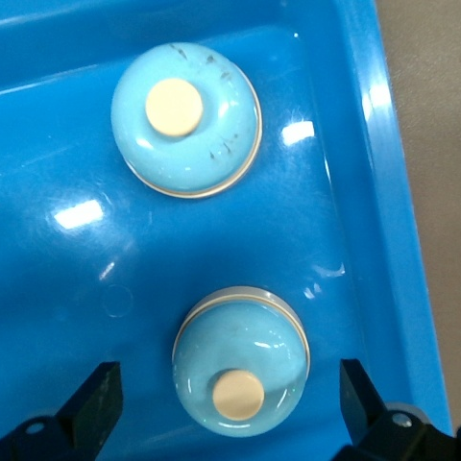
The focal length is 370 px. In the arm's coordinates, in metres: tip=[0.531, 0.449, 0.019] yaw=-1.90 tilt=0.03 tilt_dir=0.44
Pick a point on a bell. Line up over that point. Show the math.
Bell: at (242, 363)
Spot straight below the gripper: (230, 367)
Offset right in the picture ≈ 0.007 m
Offset up in the picture ≈ 0.009 m
Picture right, in the arm's axes = (cos(yaw), sin(yaw)) = (cos(-1.90), sin(-1.90)) = (-0.323, -0.946)
Picture up, in the arm's axes = (-sin(yaw), cos(yaw)) = (0.946, -0.323)
Move = offset right × picture right + offset up × picture up = 0.007 × (-0.323, -0.946) + 0.009 × (0.946, -0.323) = (0.006, -0.010) m
Goal = tip + move = (0.531, 0.449) + (0.006, -0.010) = (0.537, 0.439) m
Length of the move = √(0.006² + (-0.010)²) = 0.012 m
Lined up before the move (within 0.02 m)? 0.012 < 0.02, so yes
